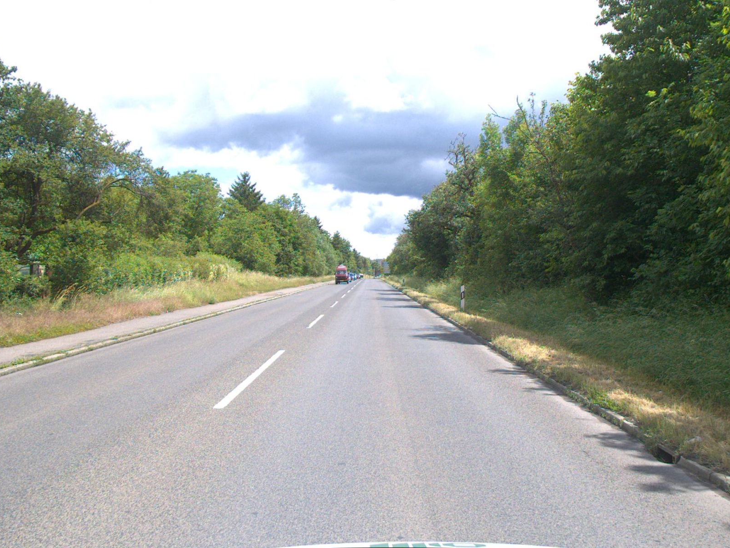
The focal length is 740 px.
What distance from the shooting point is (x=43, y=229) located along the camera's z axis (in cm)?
3106

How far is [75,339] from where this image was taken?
18063 millimetres

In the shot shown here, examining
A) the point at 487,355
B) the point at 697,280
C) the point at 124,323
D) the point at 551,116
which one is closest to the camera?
the point at 487,355

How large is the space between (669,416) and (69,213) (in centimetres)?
2598

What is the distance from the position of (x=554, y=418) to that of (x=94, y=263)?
64.1 ft

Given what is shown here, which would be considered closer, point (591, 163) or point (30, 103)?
point (591, 163)

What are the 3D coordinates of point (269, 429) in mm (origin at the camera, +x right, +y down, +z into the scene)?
(-945, 1463, 7333)

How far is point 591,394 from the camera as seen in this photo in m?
8.90

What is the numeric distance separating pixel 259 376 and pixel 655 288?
10.7 meters

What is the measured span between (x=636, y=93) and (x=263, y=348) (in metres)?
11.1

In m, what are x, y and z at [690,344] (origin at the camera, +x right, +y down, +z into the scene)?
(4.89, 1.01, 10.90)

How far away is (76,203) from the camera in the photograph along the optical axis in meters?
30.5

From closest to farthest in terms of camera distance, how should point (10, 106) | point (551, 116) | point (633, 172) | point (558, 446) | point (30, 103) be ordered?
1. point (558, 446)
2. point (633, 172)
3. point (551, 116)
4. point (10, 106)
5. point (30, 103)

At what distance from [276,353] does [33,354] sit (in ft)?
17.0

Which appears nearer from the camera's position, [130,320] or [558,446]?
[558,446]

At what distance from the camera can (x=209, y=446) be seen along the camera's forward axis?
659 cm

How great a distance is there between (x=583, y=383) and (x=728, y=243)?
6517 mm

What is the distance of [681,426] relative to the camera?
6.57 metres

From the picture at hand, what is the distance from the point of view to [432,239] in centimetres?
6219

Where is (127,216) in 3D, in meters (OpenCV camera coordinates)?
(-9.42, -2.17, 29.62)

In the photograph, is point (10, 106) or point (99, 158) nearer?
point (10, 106)

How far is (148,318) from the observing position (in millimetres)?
26383

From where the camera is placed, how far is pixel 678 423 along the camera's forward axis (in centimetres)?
677
